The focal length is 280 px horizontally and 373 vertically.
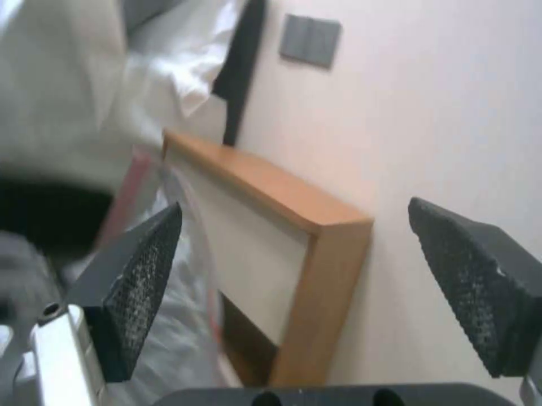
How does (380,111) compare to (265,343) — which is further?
(380,111)

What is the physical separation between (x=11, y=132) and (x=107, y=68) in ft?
0.43

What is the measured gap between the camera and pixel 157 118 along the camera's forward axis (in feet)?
1.58

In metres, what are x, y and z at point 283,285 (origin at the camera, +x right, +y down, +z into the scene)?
(0.018, 0.098, 0.428)

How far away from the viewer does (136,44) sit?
495mm

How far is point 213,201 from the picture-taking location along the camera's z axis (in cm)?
51.2

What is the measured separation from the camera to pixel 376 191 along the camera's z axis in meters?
0.65

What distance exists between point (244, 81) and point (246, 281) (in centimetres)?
55.0

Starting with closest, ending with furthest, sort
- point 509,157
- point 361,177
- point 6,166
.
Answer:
point 6,166
point 509,157
point 361,177

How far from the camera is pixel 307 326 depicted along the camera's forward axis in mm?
478

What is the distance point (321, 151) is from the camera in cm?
73.1

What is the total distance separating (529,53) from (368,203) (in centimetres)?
35.2

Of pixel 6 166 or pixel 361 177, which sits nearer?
pixel 6 166

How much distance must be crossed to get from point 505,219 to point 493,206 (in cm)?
2.5

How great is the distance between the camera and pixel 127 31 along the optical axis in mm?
482

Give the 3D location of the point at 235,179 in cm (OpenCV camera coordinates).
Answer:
(-6.3, -3.0, 46.9)

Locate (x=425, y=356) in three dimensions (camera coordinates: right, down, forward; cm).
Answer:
(33.4, 25.2, 58.7)

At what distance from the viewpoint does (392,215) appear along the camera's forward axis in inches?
24.75

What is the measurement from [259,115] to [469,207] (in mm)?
571

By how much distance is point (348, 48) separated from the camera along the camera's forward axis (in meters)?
0.69

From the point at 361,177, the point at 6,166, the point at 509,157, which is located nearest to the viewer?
the point at 6,166

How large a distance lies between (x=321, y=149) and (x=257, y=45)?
1.088 feet

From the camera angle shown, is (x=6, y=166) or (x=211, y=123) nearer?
(x=6, y=166)
